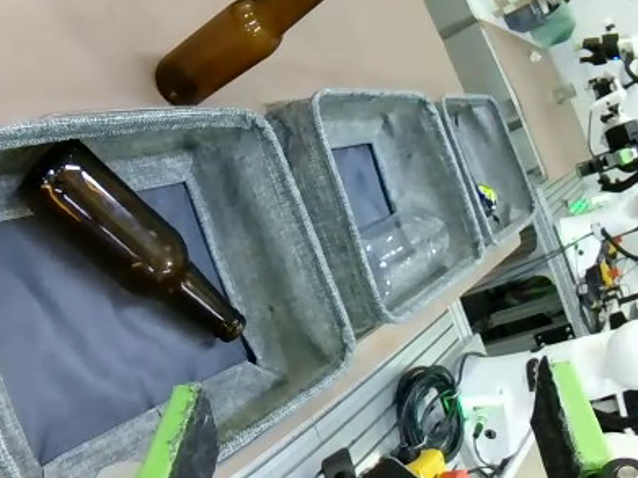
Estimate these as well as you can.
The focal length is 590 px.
Tell which is farther away: the spot at pixel (48, 177) or the spot at pixel (162, 307).
The farther one is the spot at pixel (162, 307).
Roughly how much farther back than the spot at pixel (141, 451) is the spot at pixel (198, 335)?
Close to 7.9 cm.
The spot at pixel (103, 366) nearer to the lens than the spot at pixel (369, 41)?
Yes.
I'd like to know the distance between the spot at pixel (162, 307) and the spot at pixel (48, 177).
14.0 cm
How far is the spot at pixel (289, 361) from where the picture was taken?
About 48.8 cm.
